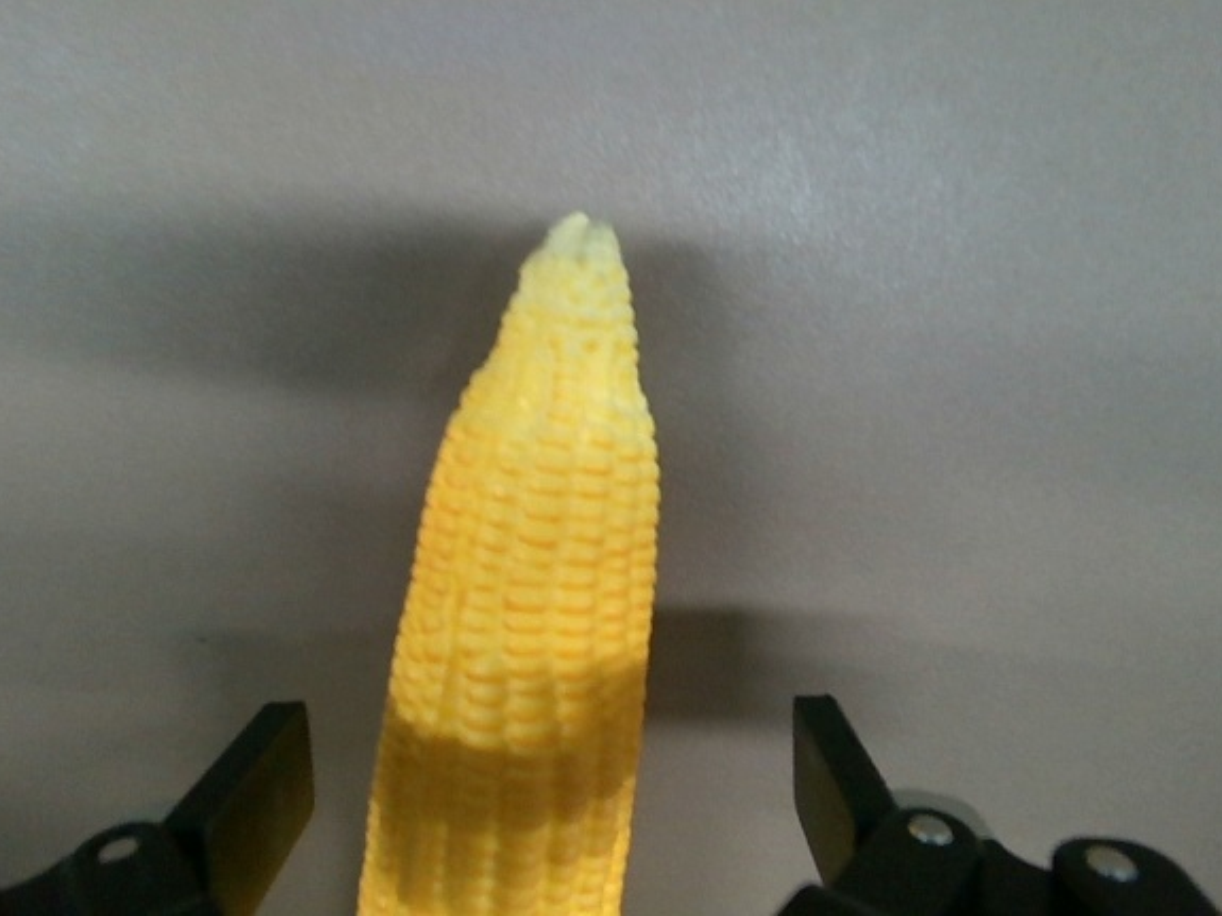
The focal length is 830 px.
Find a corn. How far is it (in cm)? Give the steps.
Pixel: (515, 693)
Endpoints: (415, 558), (654, 588)
Apparent size = √((654 - 415)² + (588 - 558)²) = 241 px
Physical size ≈ 4.0 cm
Depth = focal length · physical size / apparent size = 830 · 4.0 / 241 = 13.8 cm
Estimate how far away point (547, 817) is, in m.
0.13
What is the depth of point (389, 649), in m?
0.17
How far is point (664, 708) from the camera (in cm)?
16.8
